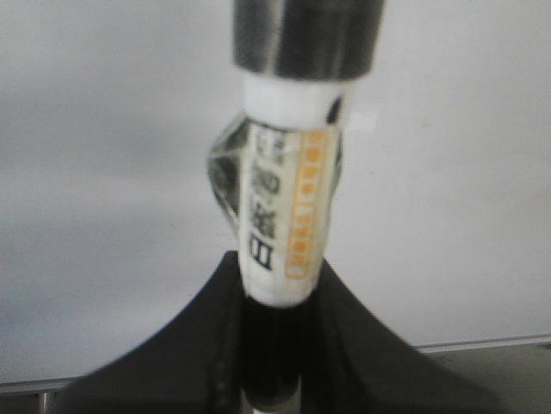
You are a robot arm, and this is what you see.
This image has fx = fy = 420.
Query: Let me check the distance from the point at (134,122) to the white marker seen at (288,208). A rough figure will do.
Result: 4 in.
Query: Let me check the distance from the point at (522,182) to the point at (313,228). A rough figure will do.
Result: 7 in.
Query: Let me check the distance from the point at (222,243) to the point at (236,191). A rough figure will do.
Result: 5 in.
Query: Let me check the distance from the point at (275,373) to the point at (332,211). A rough figure will do.
Result: 4 in.
Query: Is the separation between the white marker seen at (288,208) and the camera under 2 in? Return a boolean.
Result: False
Query: From the camera's viewpoint, is the point at (134,122) closer in than the point at (313,228)? Return a boolean.
Result: False
Query: So how far away from us is the point at (522,182) in this picture? A rough figure will do.
Result: 8 in.
Query: Is the point at (222,243) nearer than 10 in to the camera or not? Return a boolean.
Result: True
